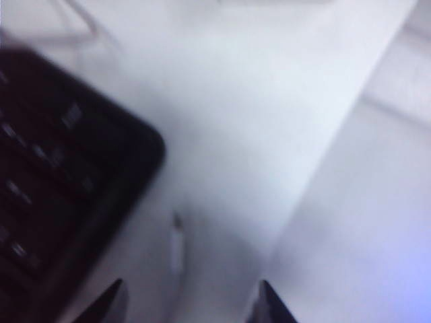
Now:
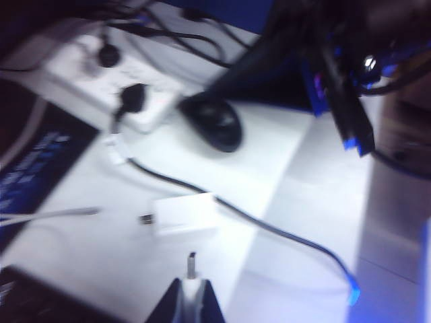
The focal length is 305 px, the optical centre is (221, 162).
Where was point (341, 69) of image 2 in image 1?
out of view
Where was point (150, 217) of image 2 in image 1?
out of view
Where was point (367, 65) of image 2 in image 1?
out of view
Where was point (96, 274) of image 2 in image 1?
[121, 48]
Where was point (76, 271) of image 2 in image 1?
[87, 39]
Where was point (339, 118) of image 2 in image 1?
moved
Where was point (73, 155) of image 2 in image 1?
out of view
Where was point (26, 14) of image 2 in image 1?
out of view
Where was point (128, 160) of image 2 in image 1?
out of view
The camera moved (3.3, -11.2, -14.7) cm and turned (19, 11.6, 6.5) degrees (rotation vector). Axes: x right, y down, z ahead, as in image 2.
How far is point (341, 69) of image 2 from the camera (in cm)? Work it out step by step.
In image 1: out of view, so can't triangulate
Depth ≈ 18.5 cm
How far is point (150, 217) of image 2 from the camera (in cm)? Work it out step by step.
In image 1: out of view, so can't triangulate
Depth ≈ 34.8 cm
